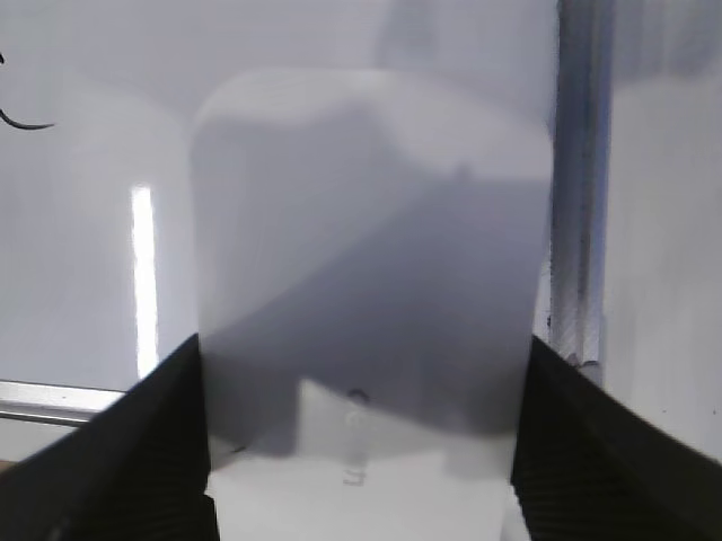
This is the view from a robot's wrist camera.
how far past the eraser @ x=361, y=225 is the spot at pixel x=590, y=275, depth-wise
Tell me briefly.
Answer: By about 4.6 in.
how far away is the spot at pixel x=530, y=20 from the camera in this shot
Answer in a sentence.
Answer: It's 8.1 in away.
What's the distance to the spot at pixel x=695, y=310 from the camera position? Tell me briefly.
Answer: About 8.2 in from the camera.
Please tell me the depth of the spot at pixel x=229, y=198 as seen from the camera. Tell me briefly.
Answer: Maybe 3.7 in.
